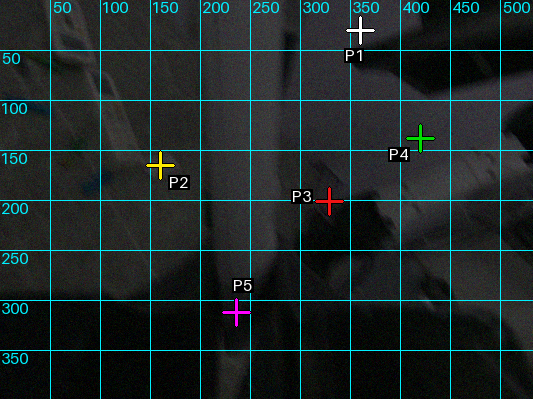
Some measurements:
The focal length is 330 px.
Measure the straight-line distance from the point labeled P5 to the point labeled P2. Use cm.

37.4

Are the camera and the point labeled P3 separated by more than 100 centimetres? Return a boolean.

False

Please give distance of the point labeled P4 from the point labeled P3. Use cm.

23.9

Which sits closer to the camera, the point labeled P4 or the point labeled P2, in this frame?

point labeled P2

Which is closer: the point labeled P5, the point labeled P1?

point labeled P5

